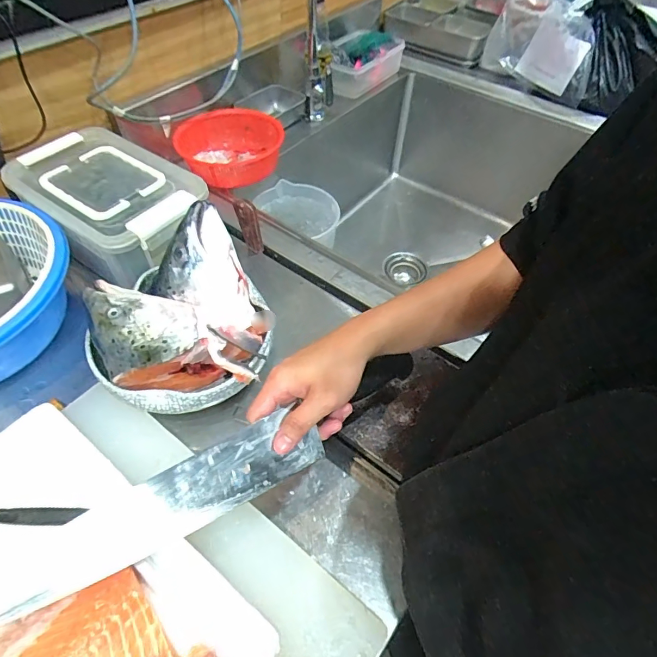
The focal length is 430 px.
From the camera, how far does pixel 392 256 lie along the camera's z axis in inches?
44.60

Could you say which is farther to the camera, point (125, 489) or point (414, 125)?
point (414, 125)

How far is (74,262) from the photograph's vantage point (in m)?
0.651

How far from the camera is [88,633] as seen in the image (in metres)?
0.303

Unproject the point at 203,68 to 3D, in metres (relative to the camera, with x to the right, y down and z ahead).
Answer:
(-0.238, -0.496, 0.821)

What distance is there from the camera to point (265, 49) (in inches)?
35.36

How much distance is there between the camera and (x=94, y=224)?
1.742ft

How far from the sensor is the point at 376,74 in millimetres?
1013

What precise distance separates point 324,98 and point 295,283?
0.477 metres

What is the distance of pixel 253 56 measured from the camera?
88.1cm

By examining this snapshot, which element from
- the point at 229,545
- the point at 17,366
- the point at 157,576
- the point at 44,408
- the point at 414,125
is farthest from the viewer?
the point at 414,125

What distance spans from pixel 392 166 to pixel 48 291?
1.081 metres

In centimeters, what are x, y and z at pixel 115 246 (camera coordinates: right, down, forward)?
(-24.9, -9.6, 50.2)

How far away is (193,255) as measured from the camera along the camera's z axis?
0.493m

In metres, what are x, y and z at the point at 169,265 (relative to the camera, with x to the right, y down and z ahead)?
(-0.184, -0.074, 0.499)

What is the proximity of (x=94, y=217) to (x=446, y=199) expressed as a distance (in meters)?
0.963

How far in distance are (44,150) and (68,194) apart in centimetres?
12.1

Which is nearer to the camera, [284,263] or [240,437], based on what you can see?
[240,437]

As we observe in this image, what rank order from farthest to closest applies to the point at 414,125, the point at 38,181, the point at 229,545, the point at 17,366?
the point at 414,125, the point at 38,181, the point at 17,366, the point at 229,545

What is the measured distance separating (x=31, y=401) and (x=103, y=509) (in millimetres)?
222

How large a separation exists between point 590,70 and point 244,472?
1057 mm

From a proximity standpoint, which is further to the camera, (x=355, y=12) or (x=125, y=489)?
(x=355, y=12)

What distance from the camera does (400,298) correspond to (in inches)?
15.94
